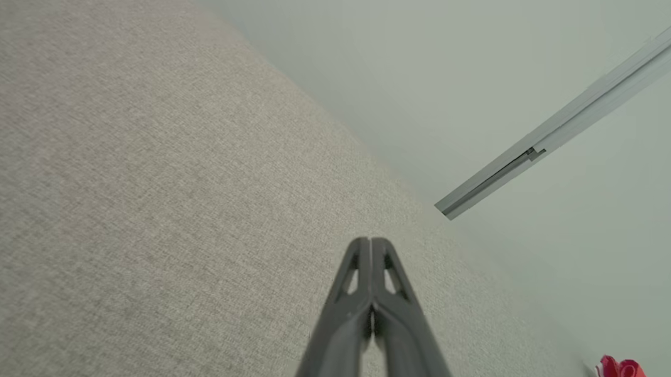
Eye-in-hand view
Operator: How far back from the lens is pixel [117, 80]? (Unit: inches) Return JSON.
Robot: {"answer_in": 9.6}
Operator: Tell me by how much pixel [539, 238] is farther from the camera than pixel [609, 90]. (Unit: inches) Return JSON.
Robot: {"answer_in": 7.0}
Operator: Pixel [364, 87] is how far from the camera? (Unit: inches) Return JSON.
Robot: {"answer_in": 27.6}
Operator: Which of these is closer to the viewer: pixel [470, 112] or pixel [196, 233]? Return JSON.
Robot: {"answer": "pixel [196, 233]"}
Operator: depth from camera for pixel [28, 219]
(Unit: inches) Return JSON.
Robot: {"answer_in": 6.3}
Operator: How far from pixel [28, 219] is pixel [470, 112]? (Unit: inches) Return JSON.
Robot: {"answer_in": 26.5}
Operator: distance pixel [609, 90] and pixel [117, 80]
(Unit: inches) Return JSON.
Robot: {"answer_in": 29.7}
